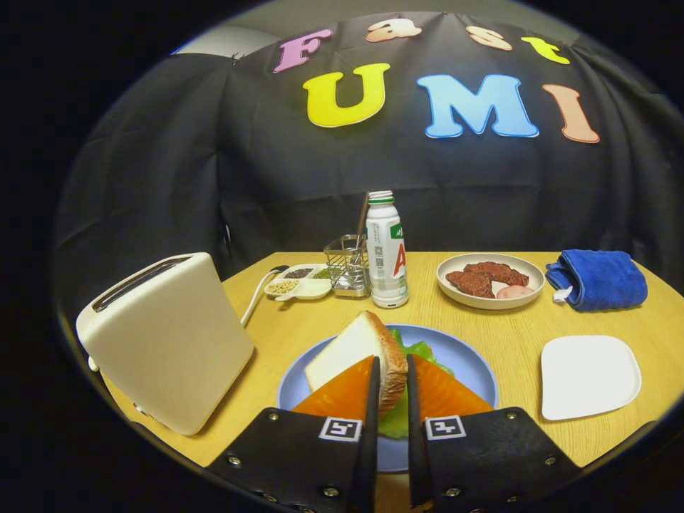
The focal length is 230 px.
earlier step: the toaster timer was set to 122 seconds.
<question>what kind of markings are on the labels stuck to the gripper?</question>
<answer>black and white square tag patterns</answer>
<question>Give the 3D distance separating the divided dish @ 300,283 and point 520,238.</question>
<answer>~62.8 cm</answer>
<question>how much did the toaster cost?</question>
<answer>i can't tell what the toaster cost from a photo.</answer>
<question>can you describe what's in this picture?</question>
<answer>a gripper with orange fingertips is over a sandwich on a blue plate, on a wooden table with a toaster, a bottle, a bowl of meat and a blue towel, in front of a black cloth with colorful letters.</answer>
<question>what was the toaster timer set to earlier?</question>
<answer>122 seconds</answer>
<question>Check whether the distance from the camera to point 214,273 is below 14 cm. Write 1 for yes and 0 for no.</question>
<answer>0</answer>
